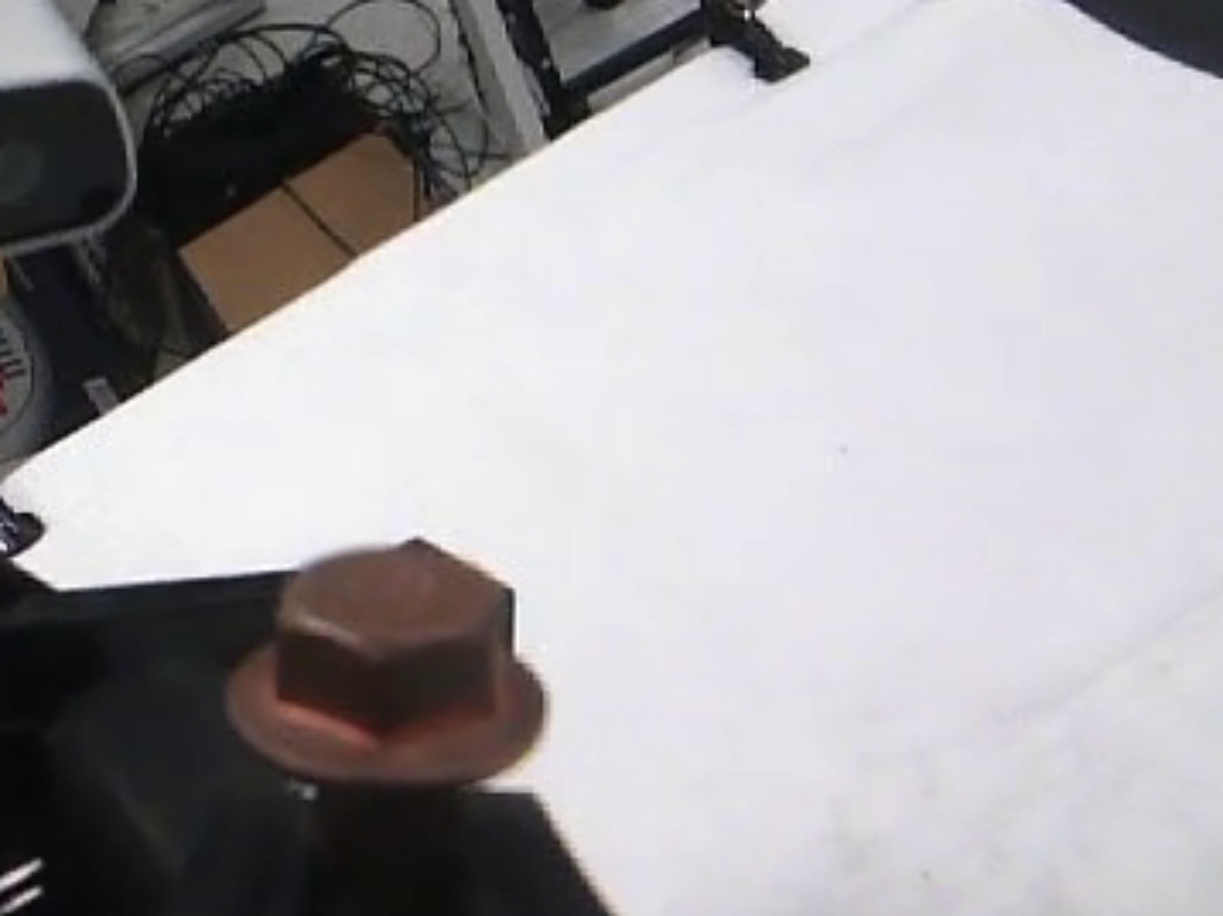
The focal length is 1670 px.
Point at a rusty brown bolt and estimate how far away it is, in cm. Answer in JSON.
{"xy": [391, 681], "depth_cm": 9.8}
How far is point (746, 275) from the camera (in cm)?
66.6
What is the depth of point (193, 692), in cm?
18.3
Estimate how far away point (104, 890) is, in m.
0.172
